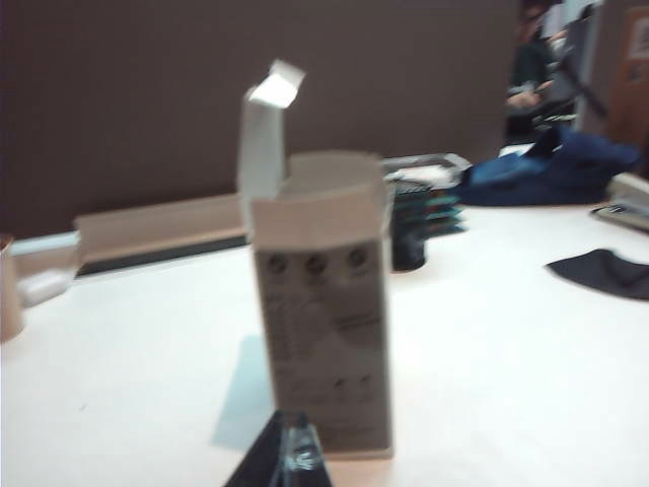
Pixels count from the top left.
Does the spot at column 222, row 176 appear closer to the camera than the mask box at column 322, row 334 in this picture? Nope
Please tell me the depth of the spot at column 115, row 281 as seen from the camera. 600 mm
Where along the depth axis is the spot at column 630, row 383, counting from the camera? 378 mm
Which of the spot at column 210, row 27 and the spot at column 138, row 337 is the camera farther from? The spot at column 210, row 27
